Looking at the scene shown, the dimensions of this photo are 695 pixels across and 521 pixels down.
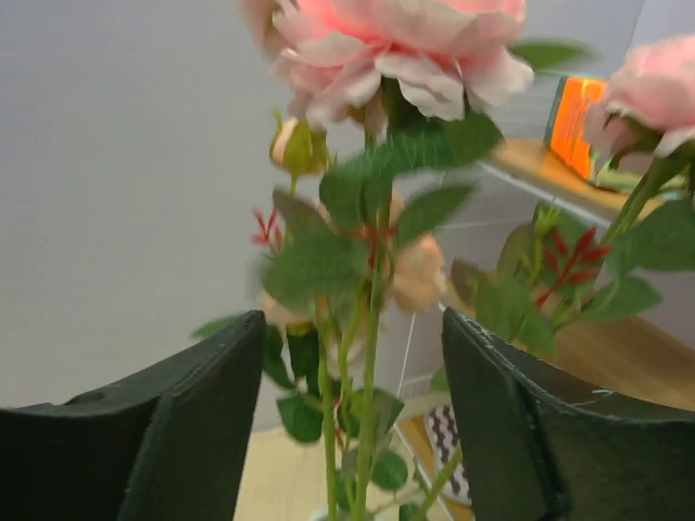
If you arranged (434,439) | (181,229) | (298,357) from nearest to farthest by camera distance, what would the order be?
(298,357), (181,229), (434,439)

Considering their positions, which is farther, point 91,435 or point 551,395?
point 551,395

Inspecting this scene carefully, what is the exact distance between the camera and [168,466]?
2.88 inches

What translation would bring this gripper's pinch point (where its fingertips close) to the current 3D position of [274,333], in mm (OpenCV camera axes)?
(-42, 17, 75)

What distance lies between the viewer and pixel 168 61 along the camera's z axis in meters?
0.359

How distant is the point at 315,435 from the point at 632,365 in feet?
1.044

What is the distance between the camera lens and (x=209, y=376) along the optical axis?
9.3cm

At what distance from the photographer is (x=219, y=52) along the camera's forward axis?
14.50 inches

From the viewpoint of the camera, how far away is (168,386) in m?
0.080

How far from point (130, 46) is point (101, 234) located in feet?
0.575

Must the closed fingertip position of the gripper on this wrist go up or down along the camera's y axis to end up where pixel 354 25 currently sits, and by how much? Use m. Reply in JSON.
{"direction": "up", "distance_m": 0.088}

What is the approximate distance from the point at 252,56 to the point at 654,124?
331 mm

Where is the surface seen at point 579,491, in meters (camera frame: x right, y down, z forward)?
(0.032, 0.032, 0.061)

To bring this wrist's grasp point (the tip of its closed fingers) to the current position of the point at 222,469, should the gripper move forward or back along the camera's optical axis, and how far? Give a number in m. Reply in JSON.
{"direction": "back", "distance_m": 0.048}

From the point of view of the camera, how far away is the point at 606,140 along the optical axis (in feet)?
0.573

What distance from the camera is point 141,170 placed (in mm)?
395

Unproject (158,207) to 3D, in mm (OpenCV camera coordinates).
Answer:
(-194, -58, 416)

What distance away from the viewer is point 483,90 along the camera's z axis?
0.123 meters

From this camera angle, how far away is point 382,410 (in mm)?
248

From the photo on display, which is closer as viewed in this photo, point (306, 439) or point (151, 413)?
point (151, 413)

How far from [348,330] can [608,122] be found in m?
0.139

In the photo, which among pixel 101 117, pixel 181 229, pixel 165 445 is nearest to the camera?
pixel 165 445

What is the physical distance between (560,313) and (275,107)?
32.4 cm

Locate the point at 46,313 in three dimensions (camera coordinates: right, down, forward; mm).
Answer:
(-316, 47, 430)

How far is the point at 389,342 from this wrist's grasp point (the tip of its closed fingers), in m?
0.461

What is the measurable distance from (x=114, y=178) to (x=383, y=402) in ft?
1.055

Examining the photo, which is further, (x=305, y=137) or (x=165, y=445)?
(x=305, y=137)
